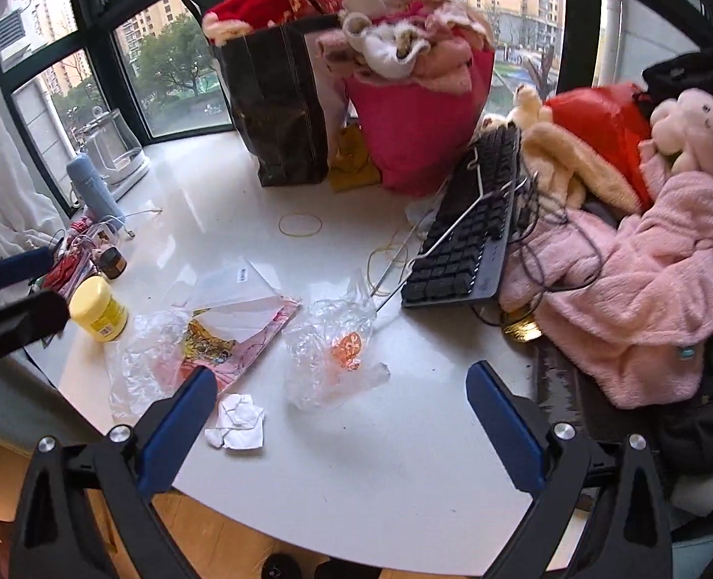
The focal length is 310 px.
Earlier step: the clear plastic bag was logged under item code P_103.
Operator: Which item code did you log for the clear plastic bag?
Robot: The clear plastic bag was logged under item code P_103.
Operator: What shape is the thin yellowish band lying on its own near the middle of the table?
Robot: A rounded loop
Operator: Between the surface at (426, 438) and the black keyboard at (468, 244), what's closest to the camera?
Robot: The surface at (426, 438).
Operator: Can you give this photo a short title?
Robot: Cluttered white table by windows
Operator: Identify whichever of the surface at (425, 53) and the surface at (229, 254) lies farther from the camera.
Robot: The surface at (229, 254).
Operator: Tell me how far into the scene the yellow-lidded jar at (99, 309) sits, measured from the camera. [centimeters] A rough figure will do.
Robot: About 31 cm.
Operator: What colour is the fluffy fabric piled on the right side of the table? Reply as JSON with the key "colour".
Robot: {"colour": "pink"}
